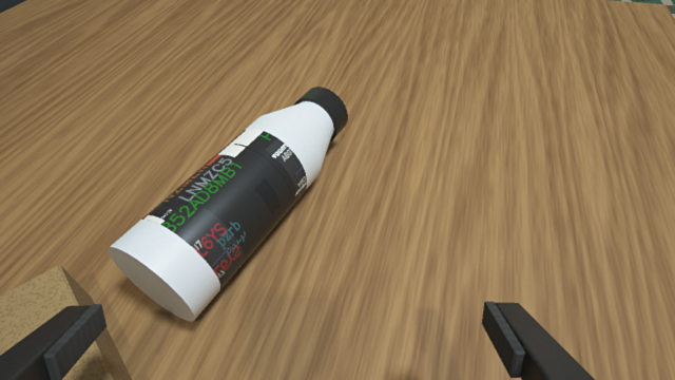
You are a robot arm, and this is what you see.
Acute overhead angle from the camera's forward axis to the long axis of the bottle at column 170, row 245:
32°
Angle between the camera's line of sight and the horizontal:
46°
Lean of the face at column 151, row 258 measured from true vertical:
71°
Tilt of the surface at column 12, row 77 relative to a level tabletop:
0°
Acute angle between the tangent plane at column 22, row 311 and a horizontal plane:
0°
